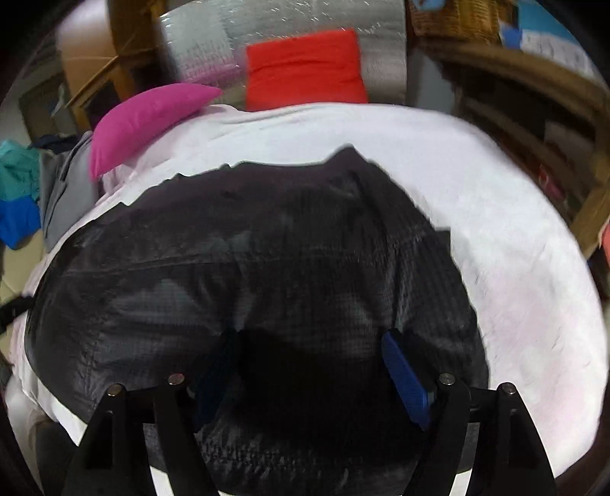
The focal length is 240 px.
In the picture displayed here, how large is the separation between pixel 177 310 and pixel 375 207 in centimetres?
14.6

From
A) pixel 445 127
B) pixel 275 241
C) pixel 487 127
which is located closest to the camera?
pixel 275 241

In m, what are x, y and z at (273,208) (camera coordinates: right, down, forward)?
(-0.025, -0.042, 0.158)

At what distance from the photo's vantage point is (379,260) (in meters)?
0.131

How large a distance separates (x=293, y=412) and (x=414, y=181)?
28.4 centimetres

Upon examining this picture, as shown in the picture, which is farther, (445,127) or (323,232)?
(445,127)

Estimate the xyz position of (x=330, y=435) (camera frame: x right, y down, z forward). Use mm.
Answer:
(9, 71, 81)

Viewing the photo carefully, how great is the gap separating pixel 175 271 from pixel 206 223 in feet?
0.149

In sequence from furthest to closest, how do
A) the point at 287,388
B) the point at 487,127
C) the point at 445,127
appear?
1. the point at 487,127
2. the point at 445,127
3. the point at 287,388

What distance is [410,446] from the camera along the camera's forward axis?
7.3cm

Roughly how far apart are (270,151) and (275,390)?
367 millimetres

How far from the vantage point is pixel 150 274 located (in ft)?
0.426

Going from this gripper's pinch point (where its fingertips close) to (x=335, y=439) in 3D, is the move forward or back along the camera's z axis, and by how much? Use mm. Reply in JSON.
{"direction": "back", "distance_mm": 49}

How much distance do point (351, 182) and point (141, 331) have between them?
0.191 metres

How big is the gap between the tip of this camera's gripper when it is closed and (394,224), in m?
0.086

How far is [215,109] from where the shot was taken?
518 mm

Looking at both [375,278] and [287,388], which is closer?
[287,388]

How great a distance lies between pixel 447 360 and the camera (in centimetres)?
9.4

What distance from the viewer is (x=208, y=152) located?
0.429 m

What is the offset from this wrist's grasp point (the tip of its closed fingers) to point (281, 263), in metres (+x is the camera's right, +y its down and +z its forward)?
(-0.016, -0.039, 0.001)

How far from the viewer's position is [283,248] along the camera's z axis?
136 mm

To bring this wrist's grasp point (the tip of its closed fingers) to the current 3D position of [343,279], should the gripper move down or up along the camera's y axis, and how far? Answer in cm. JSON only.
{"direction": "up", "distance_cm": 3.1}

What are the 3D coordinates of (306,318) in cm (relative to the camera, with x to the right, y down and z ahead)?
(-0.1, 2.4, 11.3)

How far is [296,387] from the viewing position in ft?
0.310

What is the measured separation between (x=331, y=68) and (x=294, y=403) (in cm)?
84.9

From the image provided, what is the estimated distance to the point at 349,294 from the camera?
11.9 centimetres

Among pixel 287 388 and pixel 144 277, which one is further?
pixel 144 277
